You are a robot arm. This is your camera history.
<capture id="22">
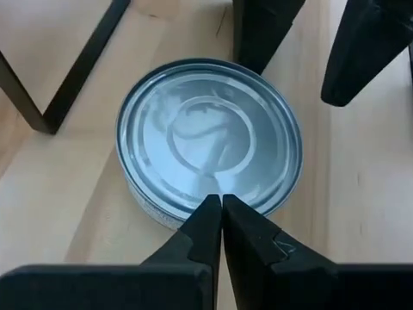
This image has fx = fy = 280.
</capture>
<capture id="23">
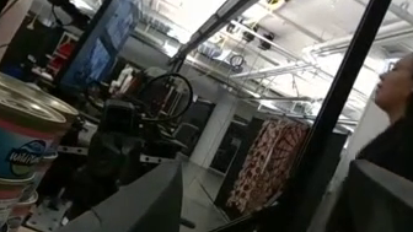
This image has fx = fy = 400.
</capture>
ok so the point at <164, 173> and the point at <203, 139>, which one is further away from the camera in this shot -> point at <203, 139>
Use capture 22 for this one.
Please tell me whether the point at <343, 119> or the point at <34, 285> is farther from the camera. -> point at <343, 119>
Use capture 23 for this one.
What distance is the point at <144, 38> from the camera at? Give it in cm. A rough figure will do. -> 572
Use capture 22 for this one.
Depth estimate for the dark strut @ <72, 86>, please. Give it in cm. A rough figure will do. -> 15
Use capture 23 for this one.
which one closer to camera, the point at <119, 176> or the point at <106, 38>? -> point at <119, 176>
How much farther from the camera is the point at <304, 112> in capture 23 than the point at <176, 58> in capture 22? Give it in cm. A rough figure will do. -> 555
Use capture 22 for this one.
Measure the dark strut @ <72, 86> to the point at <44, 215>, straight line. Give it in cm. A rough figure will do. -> 7
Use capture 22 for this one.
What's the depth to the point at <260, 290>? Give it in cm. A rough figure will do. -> 6
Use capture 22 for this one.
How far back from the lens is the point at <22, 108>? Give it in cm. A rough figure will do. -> 13
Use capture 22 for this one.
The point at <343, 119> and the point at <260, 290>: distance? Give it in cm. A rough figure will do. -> 14
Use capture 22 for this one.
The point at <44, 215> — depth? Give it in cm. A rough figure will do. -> 12
